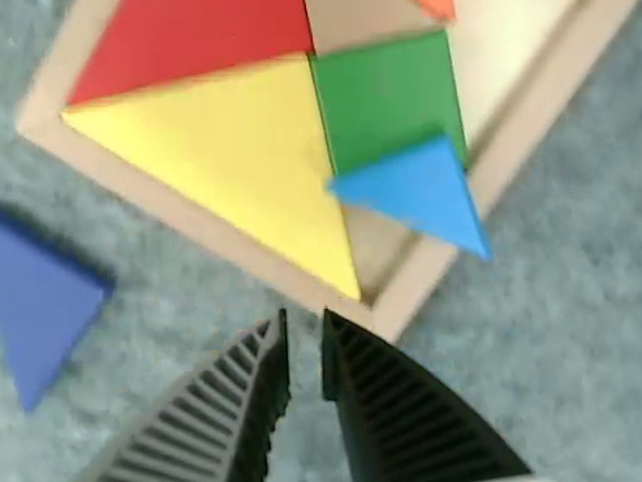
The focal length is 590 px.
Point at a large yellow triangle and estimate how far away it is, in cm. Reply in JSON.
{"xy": [236, 155], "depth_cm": 15.6}
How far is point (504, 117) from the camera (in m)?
0.155
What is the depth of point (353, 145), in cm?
15.3
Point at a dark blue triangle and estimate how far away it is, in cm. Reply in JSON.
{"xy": [29, 292], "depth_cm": 16.6}
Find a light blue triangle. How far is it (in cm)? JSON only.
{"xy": [419, 188], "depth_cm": 15.0}
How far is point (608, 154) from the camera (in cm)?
16.1
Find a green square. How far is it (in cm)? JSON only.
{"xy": [386, 95], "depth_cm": 15.1}
